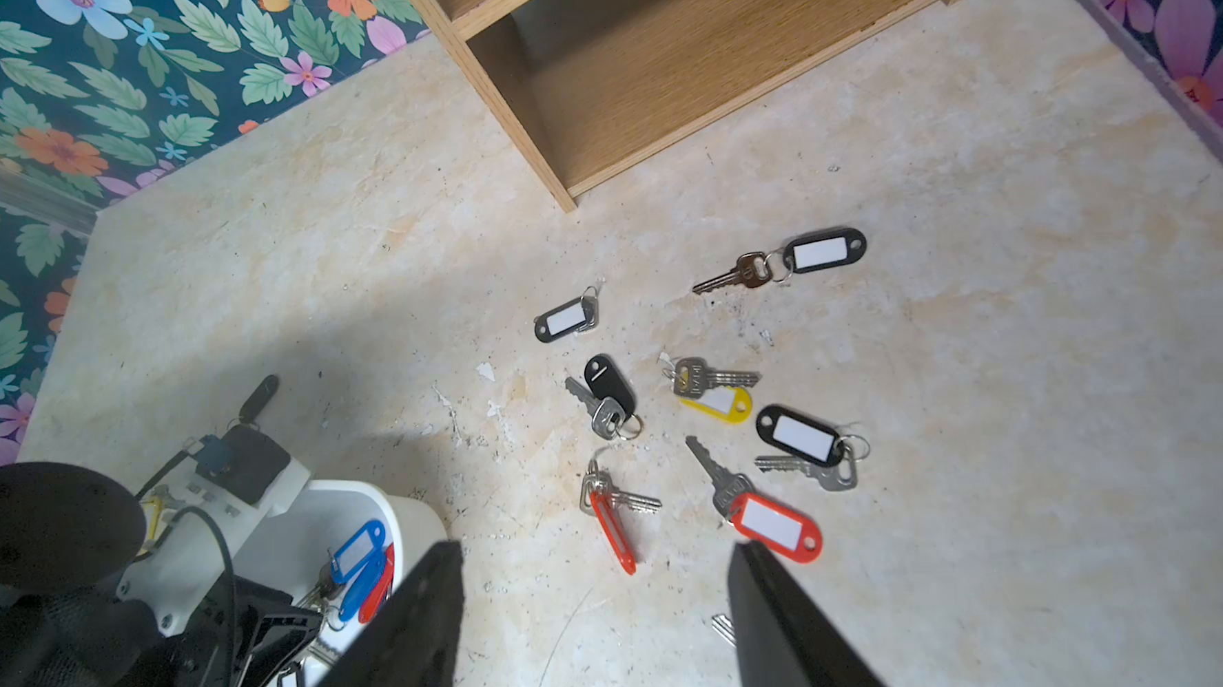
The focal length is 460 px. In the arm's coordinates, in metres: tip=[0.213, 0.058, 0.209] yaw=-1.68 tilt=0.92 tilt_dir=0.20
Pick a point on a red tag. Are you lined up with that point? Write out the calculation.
Red tag: at (765, 521)
Where the gripper would land if lowered vertically: (714, 534)
Error right in the picture ≈ 0.028 m
Error up in the picture ≈ 0.007 m
Picture right, in the arm's axes = (cos(yaw), sin(yaw)) = (cos(-1.68), sin(-1.68)) = (-0.109, -0.994)
Picture up, in the arm's axes = (-sin(yaw), cos(yaw)) = (0.994, -0.109)
Move = error right * picture right + error up * picture up = 0.028 * (-0.109, -0.994) + 0.007 * (0.994, -0.109) = (0.004, -0.029) m
Goal = tip + move = (0.213, 0.058) + (0.004, -0.029) = (0.217, 0.029) m
Length of the move = sqrt(0.004^2 + (-0.029)^2) = 0.029 m
Lined up (within 0.02 m)? 0.029 >= 0.02, so no
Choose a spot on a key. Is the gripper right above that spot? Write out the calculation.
Key: at (752, 271)
Where the gripper would land if lowered vertically: (714, 534)
Error right in the picture ≈ 0.040 m
Error up in the picture ≈ 0.151 m
Picture right, in the arm's axes = (cos(yaw), sin(yaw)) = (cos(-1.68), sin(-1.68)) = (-0.109, -0.994)
Picture up, in the arm's axes = (-sin(yaw), cos(yaw)) = (0.994, -0.109)
Move = error right * picture right + error up * picture up = 0.040 * (-0.109, -0.994) + 0.151 * (0.994, -0.109) = (0.146, -0.056) m
Goal = tip + move = (0.213, 0.058) + (0.146, -0.056) = (0.359, 0.002) m
Length of the move = sqrt(0.146^2 + (-0.056)^2) = 0.156 m
Lined up (within 0.02 m)? 0.156 >= 0.02, so no
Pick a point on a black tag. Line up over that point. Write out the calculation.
Black tag: at (605, 380)
Where the gripper would land if lowered vertically: (714, 534)
Error right in the picture ≈ -0.064 m
Error up in the picture ≈ 0.090 m
Picture right, in the arm's axes = (cos(yaw), sin(yaw)) = (cos(-1.68), sin(-1.68)) = (-0.109, -0.994)
Picture up, in the arm's axes = (-sin(yaw), cos(yaw)) = (0.994, -0.109)
Move = error right * picture right + error up * picture up = -0.064 * (-0.109, -0.994) + 0.090 * (0.994, -0.109) = (0.096, 0.054) m
Goal = tip + move = (0.213, 0.058) + (0.096, 0.054) = (0.309, 0.112) m
Length of the move = sqrt(0.096^2 + 0.054^2) = 0.110 m
Lined up to begin with (within 0.02 m)? 0.110 >= 0.02, so no
